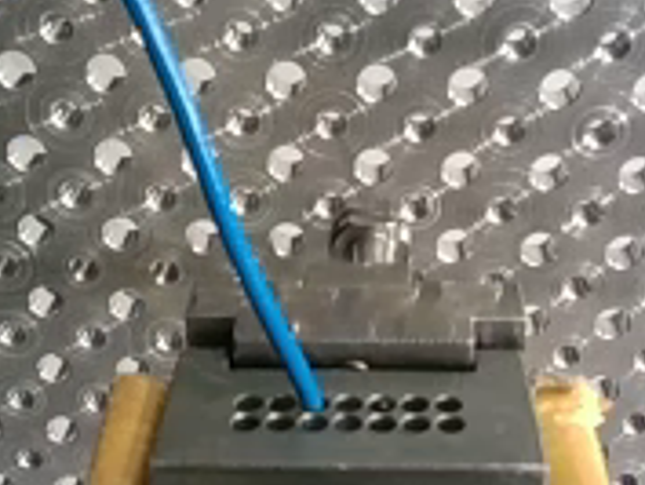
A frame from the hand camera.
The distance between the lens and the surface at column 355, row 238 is 253mm.
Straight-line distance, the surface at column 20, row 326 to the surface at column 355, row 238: 89mm.
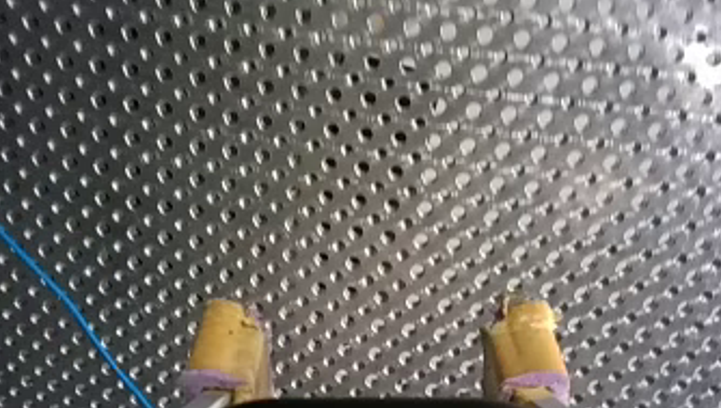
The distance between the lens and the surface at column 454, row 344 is 408mm.
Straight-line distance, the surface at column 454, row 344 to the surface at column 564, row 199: 113mm.
